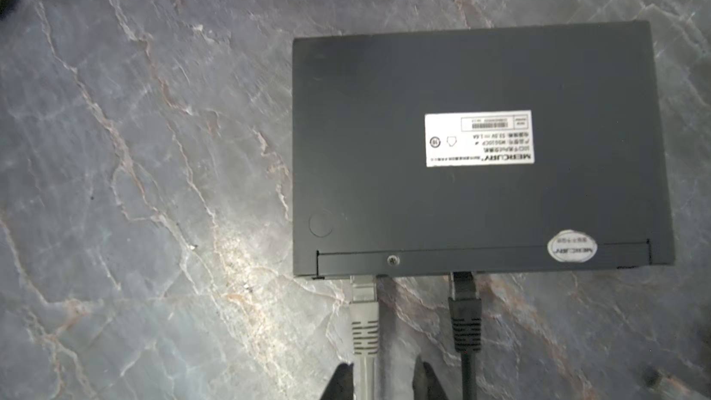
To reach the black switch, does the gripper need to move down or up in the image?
up
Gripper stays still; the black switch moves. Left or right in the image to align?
left
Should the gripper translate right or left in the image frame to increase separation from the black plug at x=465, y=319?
left
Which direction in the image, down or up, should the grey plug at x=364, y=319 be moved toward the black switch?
up
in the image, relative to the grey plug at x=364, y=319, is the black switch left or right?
right
